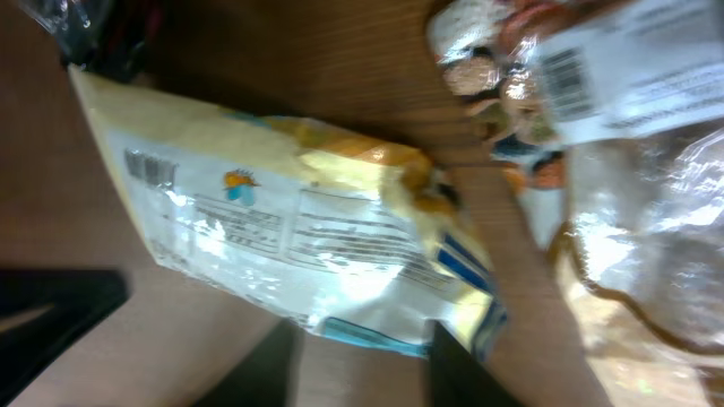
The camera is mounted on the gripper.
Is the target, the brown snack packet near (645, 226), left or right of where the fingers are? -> Right.
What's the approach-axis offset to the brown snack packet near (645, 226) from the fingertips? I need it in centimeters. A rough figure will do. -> 5 cm.
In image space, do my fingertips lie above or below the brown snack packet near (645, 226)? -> Below.
